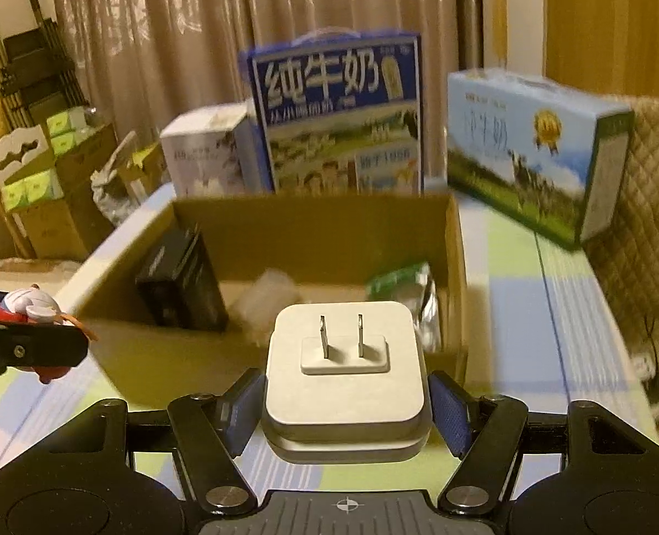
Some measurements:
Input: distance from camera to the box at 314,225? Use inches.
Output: 17.9
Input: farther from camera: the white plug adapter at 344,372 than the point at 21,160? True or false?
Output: false
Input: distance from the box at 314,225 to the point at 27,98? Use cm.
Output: 180.6
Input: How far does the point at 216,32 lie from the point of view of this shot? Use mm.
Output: 1419
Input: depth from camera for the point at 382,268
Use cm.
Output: 47.4
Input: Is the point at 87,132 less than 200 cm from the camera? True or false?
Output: true
